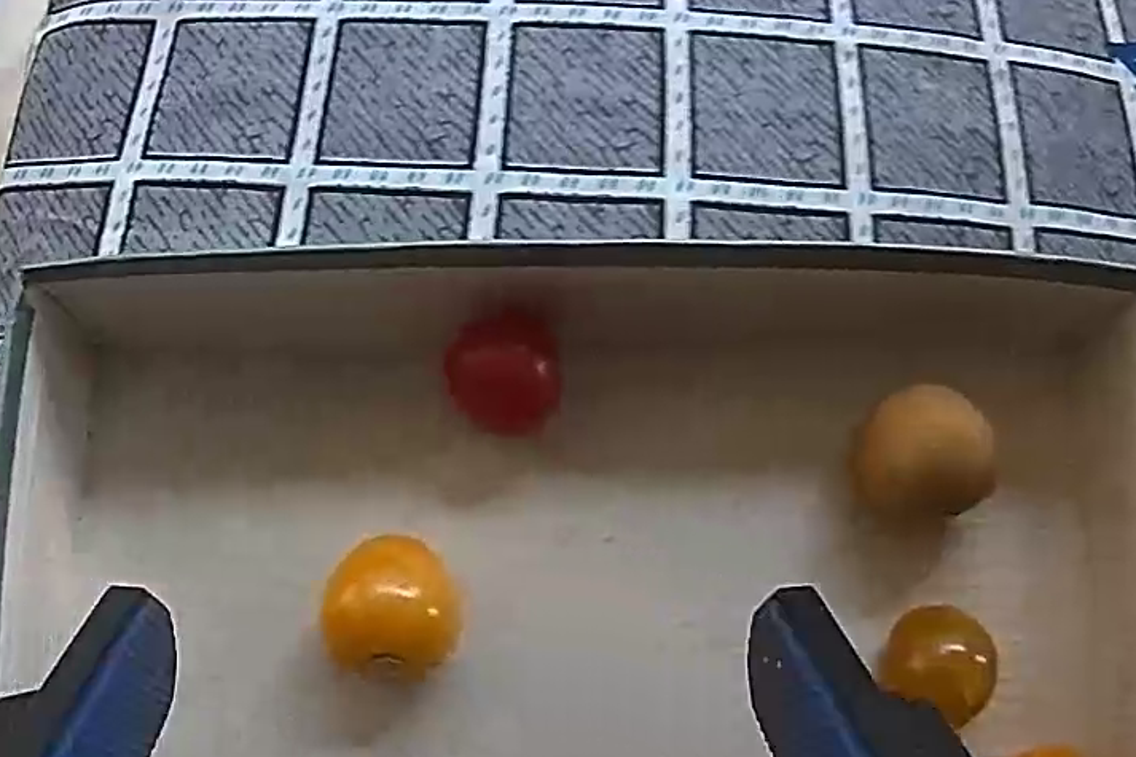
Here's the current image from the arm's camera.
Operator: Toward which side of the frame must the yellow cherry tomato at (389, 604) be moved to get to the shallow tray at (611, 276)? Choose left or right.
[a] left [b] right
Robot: b
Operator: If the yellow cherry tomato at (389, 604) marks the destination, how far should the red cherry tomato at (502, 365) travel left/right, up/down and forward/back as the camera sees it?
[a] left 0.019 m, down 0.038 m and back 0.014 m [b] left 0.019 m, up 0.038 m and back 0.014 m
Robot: a
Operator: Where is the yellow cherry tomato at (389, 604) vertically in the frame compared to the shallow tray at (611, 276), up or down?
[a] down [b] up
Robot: a
